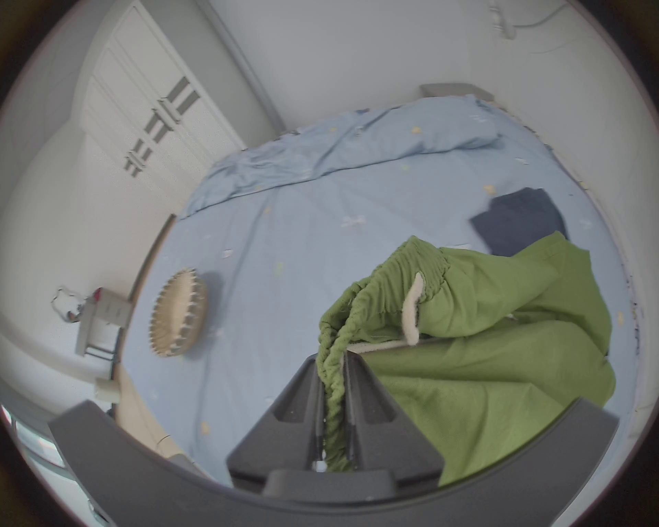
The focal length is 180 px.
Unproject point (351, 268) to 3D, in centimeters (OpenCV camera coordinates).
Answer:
(4.5, 0.8, 34.0)

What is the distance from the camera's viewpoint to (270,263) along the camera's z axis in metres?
0.42

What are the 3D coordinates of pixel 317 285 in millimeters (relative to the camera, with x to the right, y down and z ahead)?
(-22, 43, 348)

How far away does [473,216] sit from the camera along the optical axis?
0.29 meters

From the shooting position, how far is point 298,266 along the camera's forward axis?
387 millimetres

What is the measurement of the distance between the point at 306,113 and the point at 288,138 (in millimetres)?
743

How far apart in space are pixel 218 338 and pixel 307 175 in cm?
53.8

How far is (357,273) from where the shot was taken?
0.33 meters

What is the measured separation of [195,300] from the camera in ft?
1.18

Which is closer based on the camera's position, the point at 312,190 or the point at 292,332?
the point at 292,332

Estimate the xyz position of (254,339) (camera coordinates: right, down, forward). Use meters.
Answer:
(-0.153, 0.157, 0.339)

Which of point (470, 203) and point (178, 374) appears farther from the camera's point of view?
point (178, 374)

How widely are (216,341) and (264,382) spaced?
172 mm

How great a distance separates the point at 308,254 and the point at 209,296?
0.32 meters

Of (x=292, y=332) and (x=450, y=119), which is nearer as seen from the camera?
(x=292, y=332)

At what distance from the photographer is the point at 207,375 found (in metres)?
0.33

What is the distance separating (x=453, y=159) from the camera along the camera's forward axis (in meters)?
0.39

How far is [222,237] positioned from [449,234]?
669 mm

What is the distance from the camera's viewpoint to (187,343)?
13.10 inches

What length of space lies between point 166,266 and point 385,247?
38.36 inches

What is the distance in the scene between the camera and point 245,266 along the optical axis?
0.45 meters
